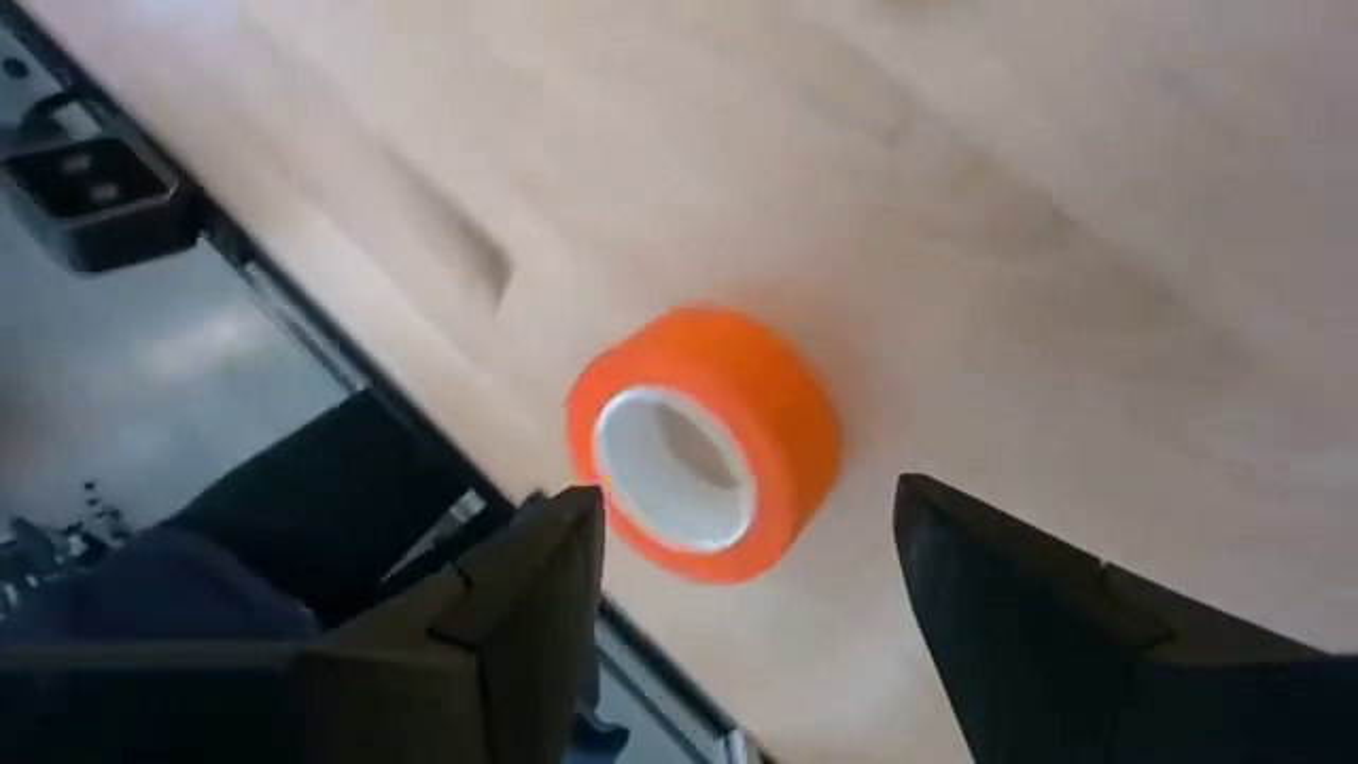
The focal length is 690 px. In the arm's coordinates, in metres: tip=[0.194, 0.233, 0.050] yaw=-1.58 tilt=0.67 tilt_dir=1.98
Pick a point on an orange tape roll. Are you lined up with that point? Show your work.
Orange tape roll: pixel (701, 412)
Where the gripper would land if lowered straight down: (871, 365)
Offset right in the image: about -0.027 m
Offset up in the image: about -0.009 m
Image right, in the arm's axes = (cos(yaw), sin(yaw)) = (cos(-1.58), sin(-1.58)) = (-0.009, -1.000)
Image up, in the arm's axes = (-sin(yaw), cos(yaw)) = (1.000, -0.009)
Move = offset right * image right + offset up * image up = -0.027 * (-0.009, -1.000) + (-0.009) * (1.000, -0.009) = (-0.009, 0.027) m
New position = tip + move = (0.194, 0.233) + (-0.009, 0.027) = (0.185, 0.260) m
Length of the move = sqrt((-0.009)^2 + 0.027^2) = 0.028 m
Lined up (within 0.02 m)? 0.028 >= 0.02, so no
